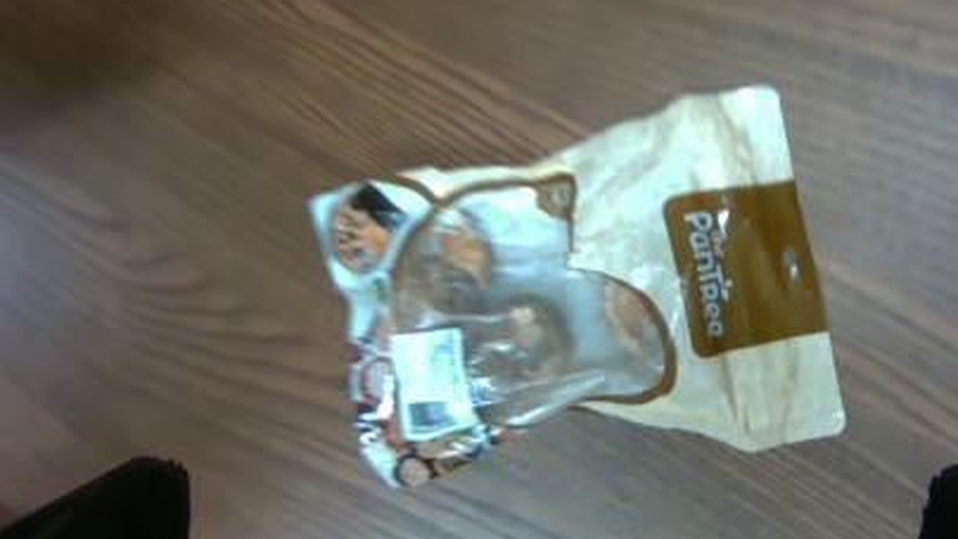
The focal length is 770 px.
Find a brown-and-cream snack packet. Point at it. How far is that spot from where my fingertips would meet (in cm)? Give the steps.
Where the fingertips would meet: at (558, 502), depth ≈ 9.5 cm
Brown-and-cream snack packet: at (591, 278), depth ≈ 34.5 cm
Forward = object depth - fingertip depth = 34.5 - 9.5 = 25.0 cm
Right of the fingertips ≈ 1.4 cm
Down from the fingertips ≈ -0.8 cm
Total distance = √(forward² + right² + down²) = √(25.0² + 1.4² + (-0.8)²) = 25.1 cm
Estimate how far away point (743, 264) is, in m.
0.333
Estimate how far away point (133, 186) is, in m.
0.436
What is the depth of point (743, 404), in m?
0.327
